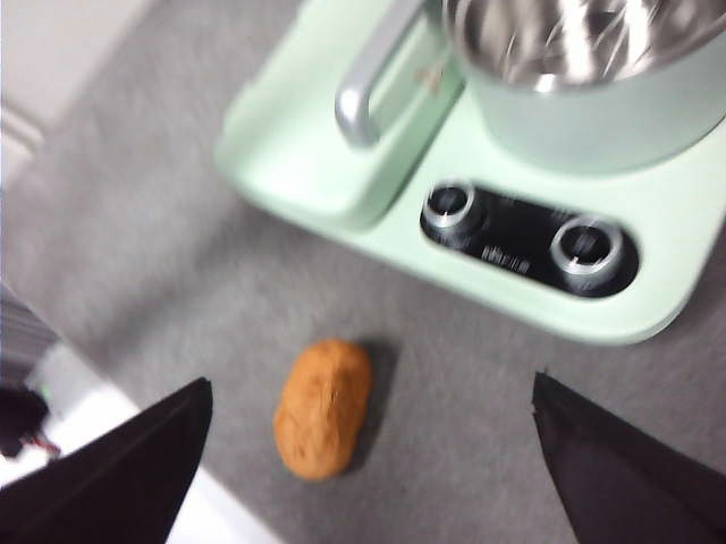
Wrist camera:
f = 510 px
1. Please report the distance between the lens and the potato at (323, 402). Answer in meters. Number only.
0.327
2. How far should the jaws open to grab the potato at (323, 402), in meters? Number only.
0.058
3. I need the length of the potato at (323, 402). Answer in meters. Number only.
0.090
